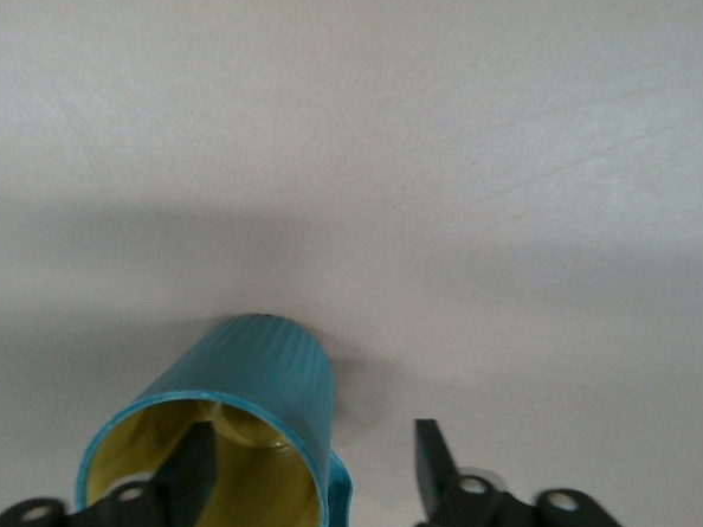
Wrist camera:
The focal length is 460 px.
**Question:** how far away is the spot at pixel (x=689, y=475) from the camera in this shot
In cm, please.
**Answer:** Estimated at 24.1 cm.

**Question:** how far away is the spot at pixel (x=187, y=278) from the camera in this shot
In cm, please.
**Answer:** Estimated at 22.6 cm.

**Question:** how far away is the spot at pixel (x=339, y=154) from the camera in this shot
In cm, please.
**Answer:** Estimated at 21.8 cm.

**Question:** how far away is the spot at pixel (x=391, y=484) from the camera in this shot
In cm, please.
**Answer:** Estimated at 24.4 cm.

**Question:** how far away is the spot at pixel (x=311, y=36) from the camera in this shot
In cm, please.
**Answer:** Estimated at 20.8 cm.

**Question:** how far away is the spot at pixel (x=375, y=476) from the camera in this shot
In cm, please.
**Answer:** Estimated at 24.3 cm.

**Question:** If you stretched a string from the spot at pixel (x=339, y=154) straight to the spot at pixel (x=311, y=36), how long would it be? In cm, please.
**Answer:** 5.4 cm or so.

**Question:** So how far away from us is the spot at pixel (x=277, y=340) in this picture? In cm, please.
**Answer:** It's roughly 19.9 cm from the lens.

